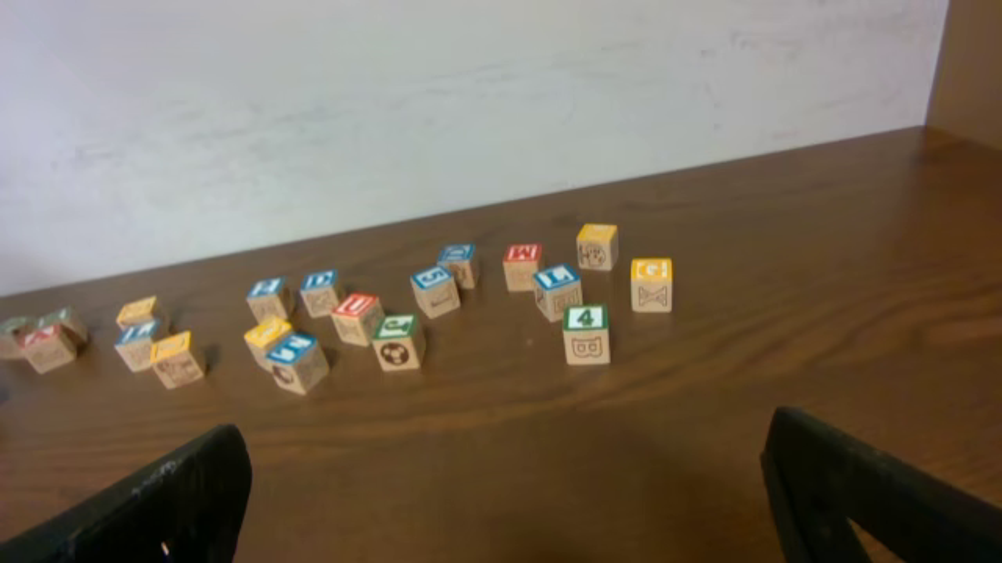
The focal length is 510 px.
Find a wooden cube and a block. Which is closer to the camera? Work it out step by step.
Wooden cube: at (600, 235), depth ≈ 44.6 cm
Block: at (652, 274), depth ≈ 38.1 cm
Comparison: 38.1 < 44.6
Answer: block
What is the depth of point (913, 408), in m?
0.279
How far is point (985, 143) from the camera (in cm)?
53.4
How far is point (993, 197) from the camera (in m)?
0.446
